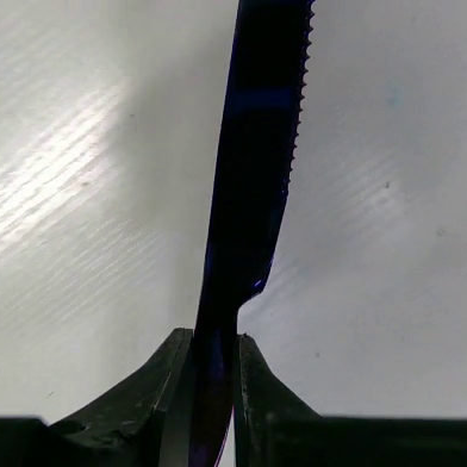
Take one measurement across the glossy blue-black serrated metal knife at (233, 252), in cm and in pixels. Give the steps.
Actual size ~ 1.9 cm
Endpoints: (207, 248), (272, 258)
Size in the image = sqrt((272 - 207)**2 + (258 - 248)**2) = 66 px
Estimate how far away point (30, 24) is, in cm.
14.6
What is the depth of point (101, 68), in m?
0.154
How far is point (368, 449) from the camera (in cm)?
3.3
